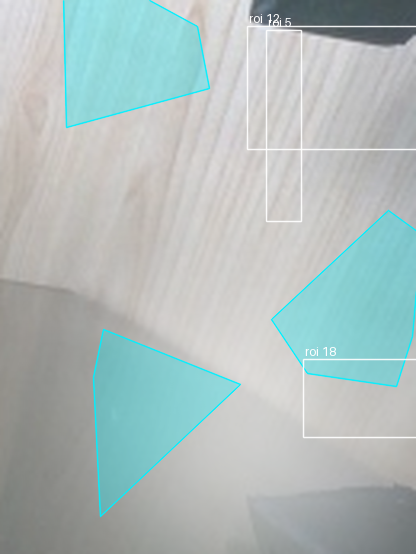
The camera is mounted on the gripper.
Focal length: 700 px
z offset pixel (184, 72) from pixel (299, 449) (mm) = 33
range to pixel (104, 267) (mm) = 208
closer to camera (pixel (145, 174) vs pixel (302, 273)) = pixel (302, 273)
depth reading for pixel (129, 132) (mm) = 202
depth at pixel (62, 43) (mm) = 226
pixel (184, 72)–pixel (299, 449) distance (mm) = 102
